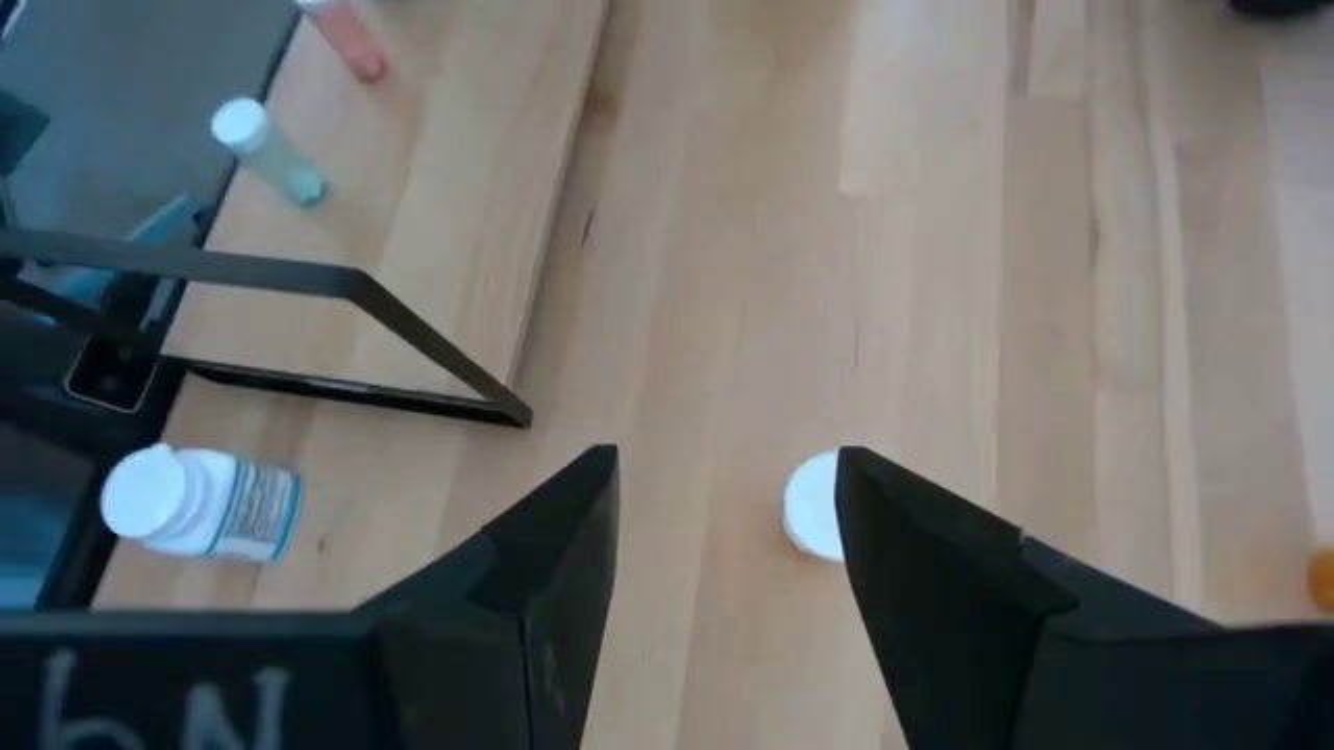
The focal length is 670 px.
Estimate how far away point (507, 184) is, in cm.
37.2
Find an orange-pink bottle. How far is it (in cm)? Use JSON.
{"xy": [344, 42], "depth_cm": 38.4}
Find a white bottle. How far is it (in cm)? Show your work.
Pixel: (196, 501)
Opposite edges: (194, 555), (207, 451)
Size in pixels = sqrt((207 - 194)^2 + (555 - 451)^2) = 105 px
Physical size ≈ 4.8 cm
Depth = focal length * physical size / size in pixels = 670 * 4.8 / 105 = 30.6 cm
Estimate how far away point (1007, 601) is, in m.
0.062
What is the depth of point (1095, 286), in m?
0.363
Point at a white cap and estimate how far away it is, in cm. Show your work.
Pixel: (146, 482)
Opposite edges: (103, 513), (185, 472)
Size in pixels = sqrt((185 - 103)^2 + (513 - 472)^2) = 92 px
Physical size ≈ 3.8 cm
Depth = focal length * physical size / size in pixels = 670 * 3.8 / 92 = 27.7 cm
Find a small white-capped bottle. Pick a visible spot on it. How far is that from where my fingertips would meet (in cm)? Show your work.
Where the fingertips would meet: at (733, 483), depth ≈ 10.9 cm
Small white-capped bottle: at (246, 132), depth ≈ 32.4 cm
Forward = object depth - fingertip depth = 32.4 - 10.9 = 21.5 cm
Right of the fingertips ≈ -21.7 cm
Down from the fingertips ≈ -13.5 cm
Distance = sqrt(forward^2 + right^2 + down^2) = sqrt(21.5^2 + (-21.7)^2 + (-13.5)^2) = 33.4 cm
